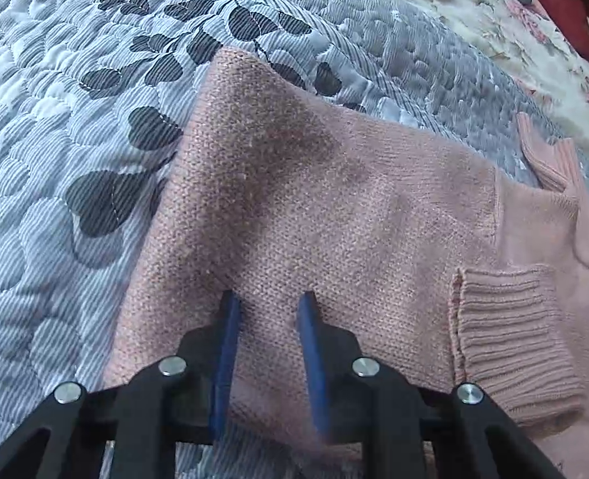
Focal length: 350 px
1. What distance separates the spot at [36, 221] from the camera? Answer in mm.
Close to 95 mm.
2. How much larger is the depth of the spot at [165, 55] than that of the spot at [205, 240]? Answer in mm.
Roughly 28 mm.
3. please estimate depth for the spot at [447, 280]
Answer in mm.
The spot at [447, 280] sits about 152 mm away.
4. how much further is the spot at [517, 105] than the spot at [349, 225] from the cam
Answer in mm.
Something like 168 mm.
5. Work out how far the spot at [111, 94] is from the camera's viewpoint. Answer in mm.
About 122 mm.
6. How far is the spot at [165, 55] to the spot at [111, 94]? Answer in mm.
roughly 34 mm
